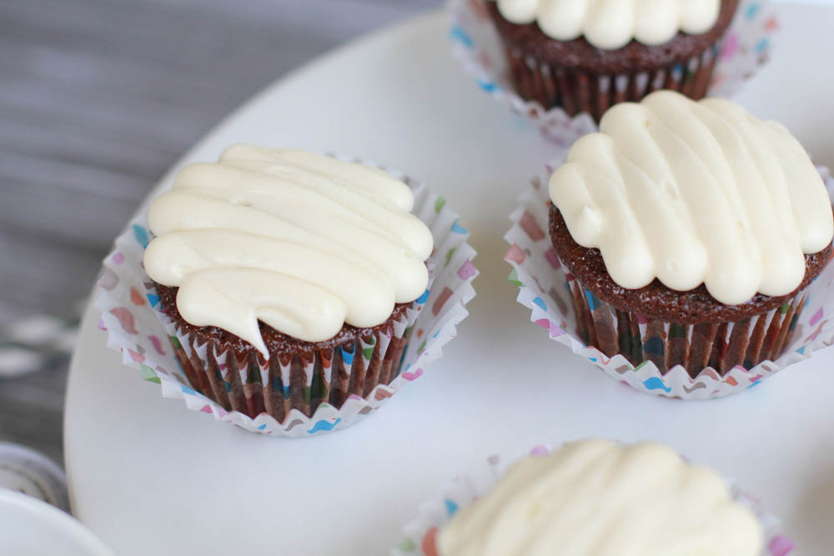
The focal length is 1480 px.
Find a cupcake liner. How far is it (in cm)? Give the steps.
Location: (288, 377)
Opposite edges: (108, 347), (465, 313)
Span in pixels = sqrt((465 - 108)^2 + (347 - 313)^2) = 359 px
Real span: about 8.4 cm
Depth = focal length * real span / span in pixels = 1480 * 8.4 / 359 = 34.6 cm
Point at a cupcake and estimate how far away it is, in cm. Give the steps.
Location: (286, 278)
Opposite edges: (148, 245), (419, 308)
Span in pixels = sqrt((419 - 148)^2 + (308 - 245)^2) = 278 px
Real span: about 6.2 cm
Depth = focal length * real span / span in pixels = 1480 * 6.2 / 278 = 33.0 cm
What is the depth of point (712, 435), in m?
0.331
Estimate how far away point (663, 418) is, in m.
0.336
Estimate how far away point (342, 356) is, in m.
0.336
